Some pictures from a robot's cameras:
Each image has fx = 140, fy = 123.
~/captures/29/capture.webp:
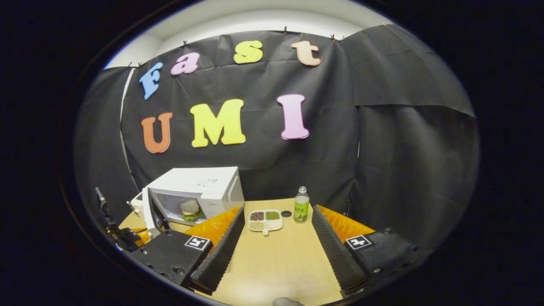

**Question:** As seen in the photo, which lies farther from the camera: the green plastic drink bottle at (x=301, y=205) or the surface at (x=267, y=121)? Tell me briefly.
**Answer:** The surface at (x=267, y=121), it's more distant.

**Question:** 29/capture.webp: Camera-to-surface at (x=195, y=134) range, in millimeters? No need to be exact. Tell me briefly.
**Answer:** About 770 millimeters.

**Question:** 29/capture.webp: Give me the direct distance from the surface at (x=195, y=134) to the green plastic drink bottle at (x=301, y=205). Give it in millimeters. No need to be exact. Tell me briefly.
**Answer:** It comes to 776 millimeters.

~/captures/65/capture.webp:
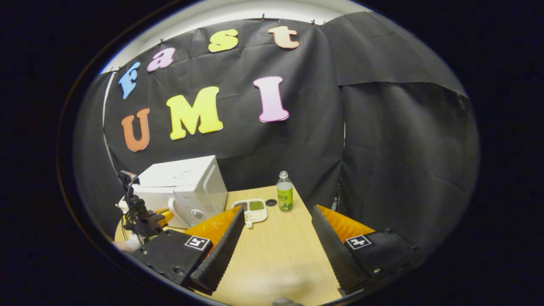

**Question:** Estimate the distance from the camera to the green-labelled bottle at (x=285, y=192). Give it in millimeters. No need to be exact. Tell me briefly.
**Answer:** Close to 503 millimeters.

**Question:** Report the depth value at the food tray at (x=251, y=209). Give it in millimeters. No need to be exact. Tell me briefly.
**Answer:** Its depth is about 575 millimeters.

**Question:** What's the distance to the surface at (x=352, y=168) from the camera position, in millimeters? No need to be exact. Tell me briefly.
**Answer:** That's 774 millimeters.

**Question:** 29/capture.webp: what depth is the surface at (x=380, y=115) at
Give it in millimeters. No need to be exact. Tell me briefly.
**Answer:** Around 545 millimeters.

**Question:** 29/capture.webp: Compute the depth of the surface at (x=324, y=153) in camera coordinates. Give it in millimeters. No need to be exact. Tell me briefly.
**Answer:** It's 849 millimeters away.

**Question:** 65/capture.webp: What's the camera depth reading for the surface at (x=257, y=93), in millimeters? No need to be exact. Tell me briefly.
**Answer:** 697 millimeters.

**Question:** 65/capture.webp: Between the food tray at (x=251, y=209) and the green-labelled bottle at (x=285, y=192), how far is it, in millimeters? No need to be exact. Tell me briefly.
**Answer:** ~197 millimeters

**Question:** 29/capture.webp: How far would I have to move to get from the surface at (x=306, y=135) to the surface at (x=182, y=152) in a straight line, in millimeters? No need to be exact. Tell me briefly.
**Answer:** Estimated: 830 millimeters.

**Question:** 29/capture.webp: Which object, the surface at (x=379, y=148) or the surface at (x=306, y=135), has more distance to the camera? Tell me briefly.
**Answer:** The surface at (x=306, y=135) is farther.

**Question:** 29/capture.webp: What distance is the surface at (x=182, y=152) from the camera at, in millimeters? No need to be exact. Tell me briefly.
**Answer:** 783 millimeters or so.

